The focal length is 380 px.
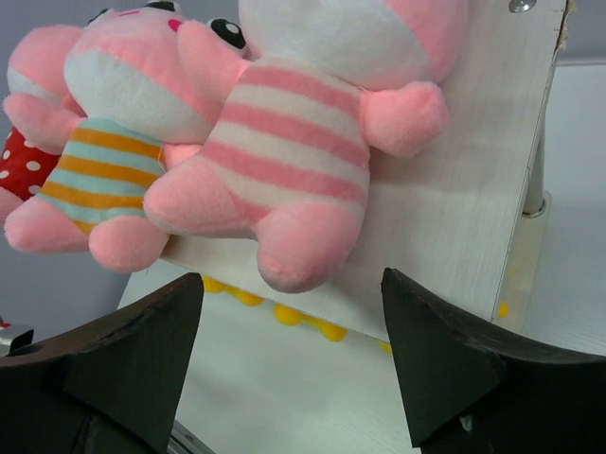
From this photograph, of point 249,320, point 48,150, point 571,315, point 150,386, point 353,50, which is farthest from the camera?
point 249,320

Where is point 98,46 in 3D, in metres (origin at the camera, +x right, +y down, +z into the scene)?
(-0.114, -0.101, 0.203)

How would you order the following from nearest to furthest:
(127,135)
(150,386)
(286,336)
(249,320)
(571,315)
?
(150,386) < (127,135) < (571,315) < (286,336) < (249,320)

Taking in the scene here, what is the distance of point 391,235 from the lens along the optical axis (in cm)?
18.0

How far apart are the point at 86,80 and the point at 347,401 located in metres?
0.478

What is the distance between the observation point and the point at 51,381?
0.199ft

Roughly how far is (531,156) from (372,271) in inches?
3.36

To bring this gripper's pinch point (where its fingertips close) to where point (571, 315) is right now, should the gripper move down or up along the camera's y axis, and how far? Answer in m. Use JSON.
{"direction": "down", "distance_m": 0.077}

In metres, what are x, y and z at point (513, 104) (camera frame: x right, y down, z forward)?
(0.095, -0.057, 0.169)

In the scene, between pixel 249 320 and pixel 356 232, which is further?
pixel 249 320

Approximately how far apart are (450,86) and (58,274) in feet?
2.702

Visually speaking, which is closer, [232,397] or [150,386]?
[150,386]

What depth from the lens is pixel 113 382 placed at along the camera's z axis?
0.080 m

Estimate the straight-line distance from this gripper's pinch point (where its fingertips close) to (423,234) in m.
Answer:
0.066

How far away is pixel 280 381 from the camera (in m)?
0.575

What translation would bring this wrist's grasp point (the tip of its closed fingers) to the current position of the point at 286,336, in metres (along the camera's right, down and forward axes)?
(-0.024, 0.151, 0.447)

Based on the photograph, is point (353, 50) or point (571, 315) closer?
point (353, 50)

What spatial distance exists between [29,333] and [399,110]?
1.498 feet

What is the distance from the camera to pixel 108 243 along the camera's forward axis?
0.637 feet

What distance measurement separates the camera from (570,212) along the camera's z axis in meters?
0.446

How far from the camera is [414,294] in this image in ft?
0.363

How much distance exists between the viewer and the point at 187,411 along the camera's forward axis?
64.6cm

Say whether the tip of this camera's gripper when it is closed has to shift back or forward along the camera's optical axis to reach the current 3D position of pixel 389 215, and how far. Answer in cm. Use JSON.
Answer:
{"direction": "forward", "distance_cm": 3.5}

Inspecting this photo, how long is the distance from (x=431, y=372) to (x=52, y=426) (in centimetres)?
8.0

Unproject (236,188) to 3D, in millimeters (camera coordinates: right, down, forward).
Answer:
(-27, -16, 146)

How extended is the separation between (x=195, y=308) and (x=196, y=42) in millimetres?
119

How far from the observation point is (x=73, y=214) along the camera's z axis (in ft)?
0.703
